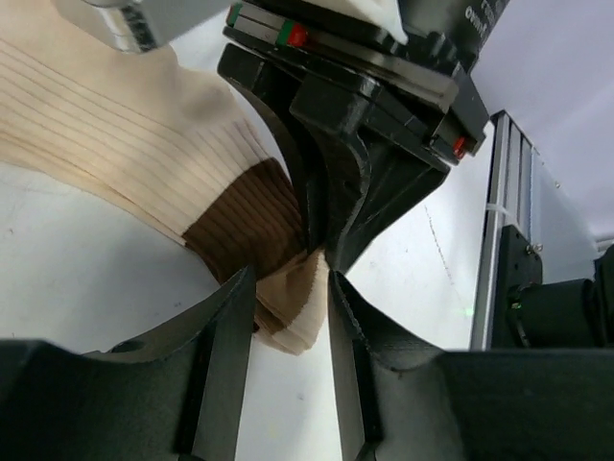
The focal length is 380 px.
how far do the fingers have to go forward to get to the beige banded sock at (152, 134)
Approximately 0.067 m.
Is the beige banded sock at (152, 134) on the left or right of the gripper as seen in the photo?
Left.
